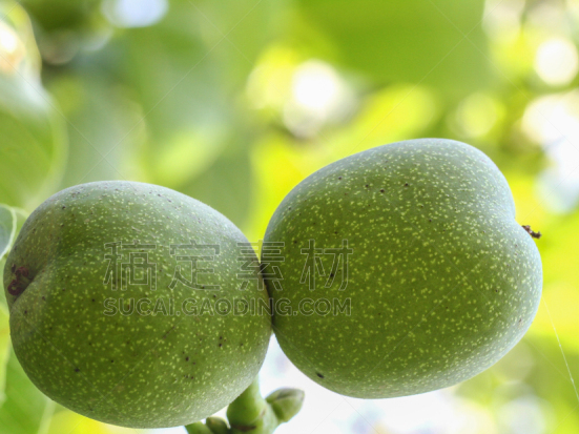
the green walnut at <399, 270> broader than 2 centimeters
Answer: yes
Where along the depth axis is the green walnut at <399, 270>, counting from the camera?
Answer: 14.4 centimeters
